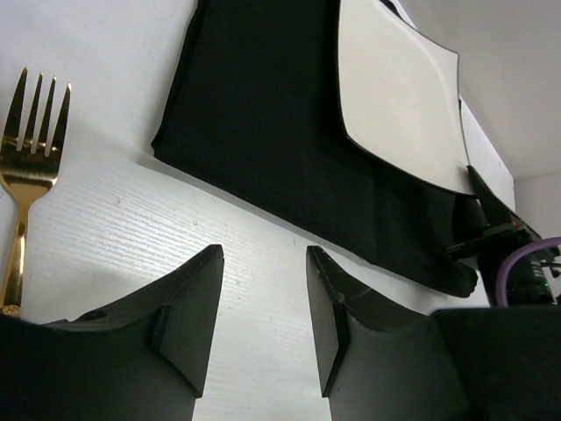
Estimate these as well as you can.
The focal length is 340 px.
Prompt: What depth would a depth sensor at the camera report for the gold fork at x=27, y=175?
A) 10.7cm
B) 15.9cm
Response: B

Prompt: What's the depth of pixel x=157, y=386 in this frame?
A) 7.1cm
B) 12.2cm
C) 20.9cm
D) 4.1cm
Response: A

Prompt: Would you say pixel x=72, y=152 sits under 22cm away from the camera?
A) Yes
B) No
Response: A

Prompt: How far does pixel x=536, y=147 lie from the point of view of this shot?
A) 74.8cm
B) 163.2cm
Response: A

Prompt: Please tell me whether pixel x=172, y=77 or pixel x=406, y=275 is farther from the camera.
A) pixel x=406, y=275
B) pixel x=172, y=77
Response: A

